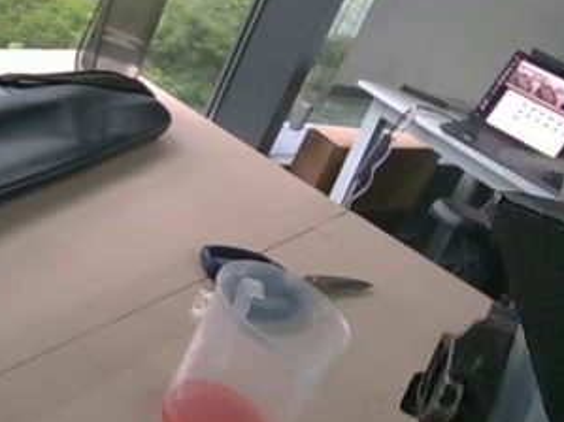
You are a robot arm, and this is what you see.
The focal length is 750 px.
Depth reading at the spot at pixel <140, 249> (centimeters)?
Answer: 53.0 centimeters
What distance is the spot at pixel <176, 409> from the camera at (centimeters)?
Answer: 38.2 centimeters
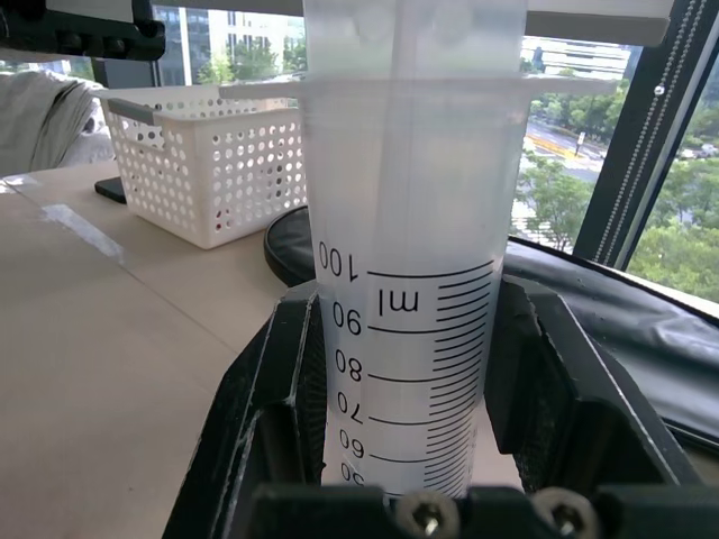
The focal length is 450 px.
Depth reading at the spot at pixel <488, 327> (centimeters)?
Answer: 8.1 centimeters
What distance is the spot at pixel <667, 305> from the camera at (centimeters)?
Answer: 36.3 centimeters
